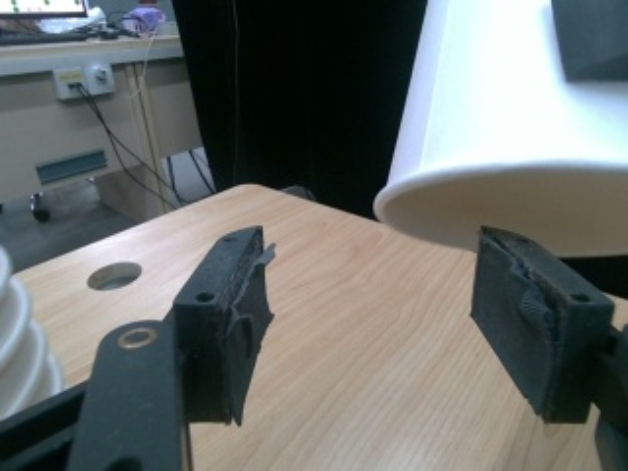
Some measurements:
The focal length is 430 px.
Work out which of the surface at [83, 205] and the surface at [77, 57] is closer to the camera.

the surface at [77, 57]

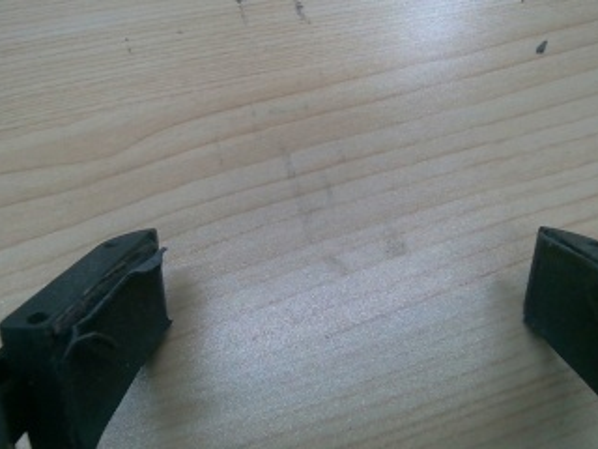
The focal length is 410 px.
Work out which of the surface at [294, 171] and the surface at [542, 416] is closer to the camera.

the surface at [542, 416]

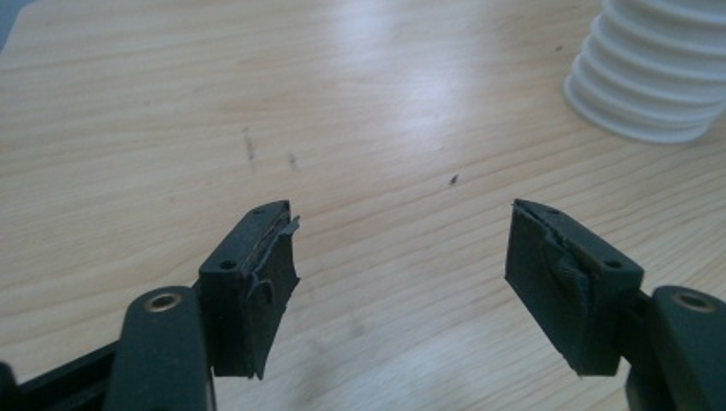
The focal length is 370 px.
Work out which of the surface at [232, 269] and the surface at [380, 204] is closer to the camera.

the surface at [232, 269]

